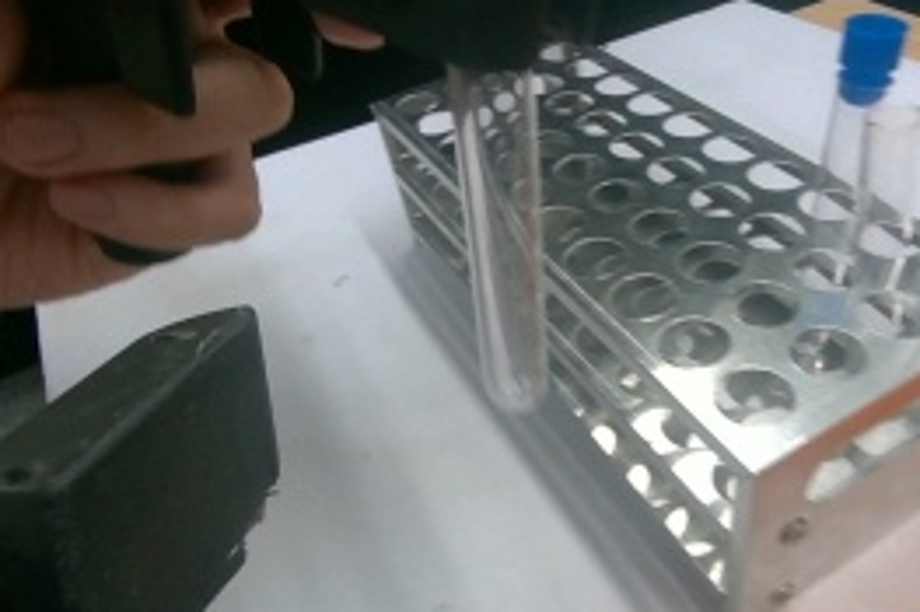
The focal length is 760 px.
(1) Determine whether the blue cap is narrower than 40 mm.
a. Yes
b. No
Solution: a
(2) Give the true size of the blue cap along its longest axis. Give it in millimetres.
Solution: 22 mm
